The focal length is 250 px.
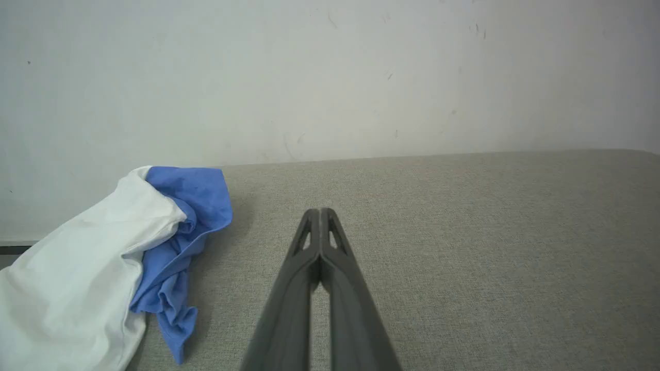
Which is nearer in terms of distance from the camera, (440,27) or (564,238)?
(564,238)

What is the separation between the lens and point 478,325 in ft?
0.689

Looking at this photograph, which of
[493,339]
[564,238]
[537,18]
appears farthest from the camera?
[537,18]

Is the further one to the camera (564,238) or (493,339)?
(564,238)

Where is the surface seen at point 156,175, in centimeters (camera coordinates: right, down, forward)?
(-20.6, -0.5, 30.2)

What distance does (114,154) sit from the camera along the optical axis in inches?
24.75

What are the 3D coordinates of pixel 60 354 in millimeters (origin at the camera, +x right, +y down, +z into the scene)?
(-229, 150, 200)

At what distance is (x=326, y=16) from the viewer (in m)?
0.469

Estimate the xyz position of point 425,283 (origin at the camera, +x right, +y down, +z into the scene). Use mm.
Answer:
(93, 100, 241)

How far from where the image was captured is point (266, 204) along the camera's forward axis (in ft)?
1.186

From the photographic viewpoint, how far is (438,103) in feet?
1.839

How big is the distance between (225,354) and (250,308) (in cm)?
4.0

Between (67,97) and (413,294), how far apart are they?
79.1 centimetres

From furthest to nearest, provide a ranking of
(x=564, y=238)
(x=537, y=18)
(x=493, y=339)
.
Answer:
(x=537, y=18)
(x=564, y=238)
(x=493, y=339)

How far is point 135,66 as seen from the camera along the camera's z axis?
1.685 feet

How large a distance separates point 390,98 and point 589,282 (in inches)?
17.36

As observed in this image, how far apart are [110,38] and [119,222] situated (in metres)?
0.446

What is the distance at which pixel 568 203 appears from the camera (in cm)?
33.0

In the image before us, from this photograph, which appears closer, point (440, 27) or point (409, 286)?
point (409, 286)

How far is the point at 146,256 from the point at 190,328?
0.298 feet

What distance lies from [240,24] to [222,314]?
1.605ft

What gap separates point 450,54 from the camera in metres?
0.504

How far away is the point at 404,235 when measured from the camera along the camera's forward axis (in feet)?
0.956
